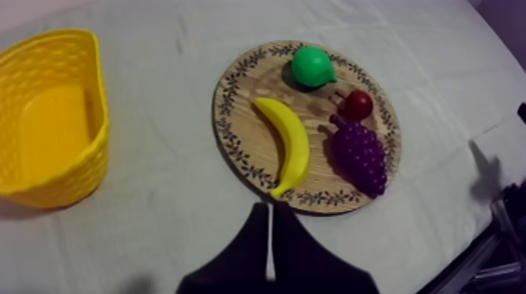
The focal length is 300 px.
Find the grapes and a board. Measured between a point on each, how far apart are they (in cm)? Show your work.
Grapes: at (359, 152), depth ≈ 41.9 cm
Board: at (243, 133), depth ≈ 44.2 cm
Offset across the image ≈ 17.0 cm
Depth offset = 44.2 − 41.9 = 2.3 cm
Distance = √(offset across the image² + depth offset²) = √(17.0² + 2.3²) = 17.2 cm
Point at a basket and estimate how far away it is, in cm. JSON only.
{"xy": [47, 125], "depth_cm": 37.9}
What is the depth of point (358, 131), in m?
0.432
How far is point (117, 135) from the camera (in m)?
0.404
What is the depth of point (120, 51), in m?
0.471
